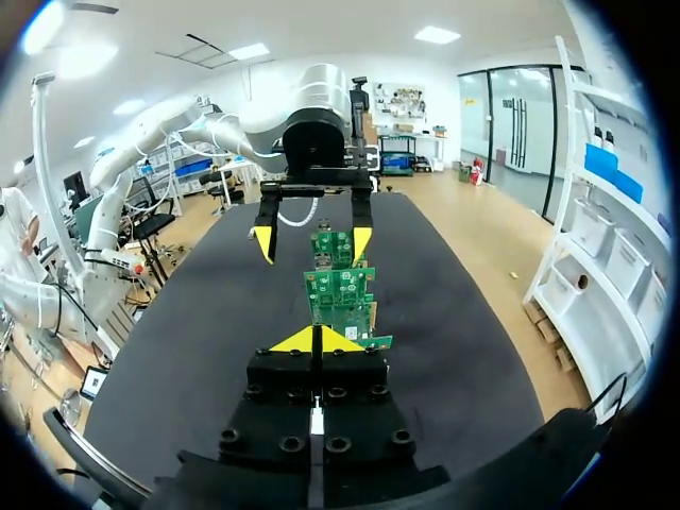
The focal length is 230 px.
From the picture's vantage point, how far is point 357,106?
79.72 inches

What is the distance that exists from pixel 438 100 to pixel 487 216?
280.6 centimetres

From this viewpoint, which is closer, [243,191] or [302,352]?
[302,352]

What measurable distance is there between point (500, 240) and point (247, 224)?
222.6 cm

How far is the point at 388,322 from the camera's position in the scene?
1.047 ft

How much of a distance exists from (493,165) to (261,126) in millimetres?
4569

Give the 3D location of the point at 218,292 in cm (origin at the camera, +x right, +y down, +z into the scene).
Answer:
(-21.9, 9.0, 41.3)

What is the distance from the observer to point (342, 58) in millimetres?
2998

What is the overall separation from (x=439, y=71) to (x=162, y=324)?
5174mm

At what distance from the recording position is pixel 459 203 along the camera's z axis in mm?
2504

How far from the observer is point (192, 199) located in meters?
3.999

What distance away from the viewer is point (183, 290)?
42.5 cm

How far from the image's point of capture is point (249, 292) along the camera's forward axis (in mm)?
408

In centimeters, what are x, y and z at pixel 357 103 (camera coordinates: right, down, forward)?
(32.9, -153.2, 200.5)

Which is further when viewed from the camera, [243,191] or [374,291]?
[243,191]

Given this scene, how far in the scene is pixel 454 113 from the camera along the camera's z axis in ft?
11.221

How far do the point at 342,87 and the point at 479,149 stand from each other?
4.558 meters

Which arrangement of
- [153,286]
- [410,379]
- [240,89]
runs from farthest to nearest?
1. [240,89]
2. [153,286]
3. [410,379]

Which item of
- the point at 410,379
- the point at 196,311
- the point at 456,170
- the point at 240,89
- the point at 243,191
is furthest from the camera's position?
the point at 456,170

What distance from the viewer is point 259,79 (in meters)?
3.187

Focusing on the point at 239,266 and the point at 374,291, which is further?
the point at 239,266

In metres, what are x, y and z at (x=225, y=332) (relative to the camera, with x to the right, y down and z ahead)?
(-0.166, 0.138, 0.327)

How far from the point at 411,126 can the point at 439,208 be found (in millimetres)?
2276
